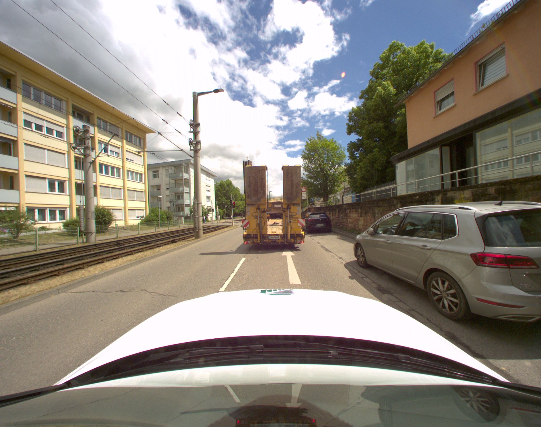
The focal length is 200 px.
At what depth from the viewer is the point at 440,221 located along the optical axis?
306 centimetres

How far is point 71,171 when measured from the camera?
793 inches

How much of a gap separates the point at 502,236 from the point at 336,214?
14.0 meters

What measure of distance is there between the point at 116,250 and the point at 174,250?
13.8ft

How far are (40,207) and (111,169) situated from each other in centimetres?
1016

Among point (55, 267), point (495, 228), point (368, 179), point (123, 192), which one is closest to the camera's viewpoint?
point (495, 228)

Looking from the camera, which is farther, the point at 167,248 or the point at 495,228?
the point at 167,248

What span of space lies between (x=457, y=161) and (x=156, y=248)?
592 inches

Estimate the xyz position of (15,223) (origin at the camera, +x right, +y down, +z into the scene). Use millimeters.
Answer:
(-16121, 711, 12603)

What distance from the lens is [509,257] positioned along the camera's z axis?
2318 millimetres

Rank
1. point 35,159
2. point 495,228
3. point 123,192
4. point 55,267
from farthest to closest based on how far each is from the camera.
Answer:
point 123,192, point 35,159, point 55,267, point 495,228

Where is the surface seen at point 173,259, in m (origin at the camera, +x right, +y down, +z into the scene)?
(-3.41, 1.58, 6.82)

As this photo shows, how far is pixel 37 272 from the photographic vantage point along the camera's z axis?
21.1 feet

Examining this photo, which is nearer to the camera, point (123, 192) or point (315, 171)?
point (315, 171)

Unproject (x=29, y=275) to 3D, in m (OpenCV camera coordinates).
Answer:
(-6.62, 1.70, 5.47)

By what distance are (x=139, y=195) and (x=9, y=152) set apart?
1298 cm

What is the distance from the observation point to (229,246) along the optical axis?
366 inches

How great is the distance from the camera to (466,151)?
9265 millimetres

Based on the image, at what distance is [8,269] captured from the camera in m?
7.05

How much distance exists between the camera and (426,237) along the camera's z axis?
10.5 ft

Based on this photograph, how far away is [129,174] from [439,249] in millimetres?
33762

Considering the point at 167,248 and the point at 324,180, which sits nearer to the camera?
the point at 167,248

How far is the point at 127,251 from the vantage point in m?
9.04
